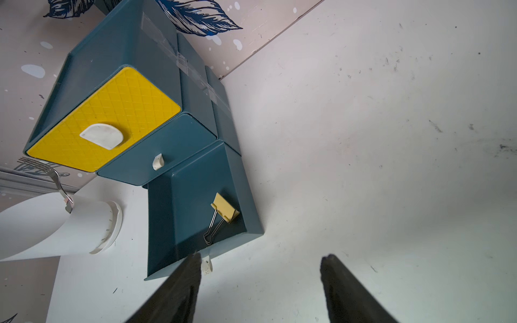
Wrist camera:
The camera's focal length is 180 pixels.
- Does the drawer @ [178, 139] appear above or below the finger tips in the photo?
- above
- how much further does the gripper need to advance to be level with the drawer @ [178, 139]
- around 19.2 centimeters
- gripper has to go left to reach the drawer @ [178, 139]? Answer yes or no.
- yes
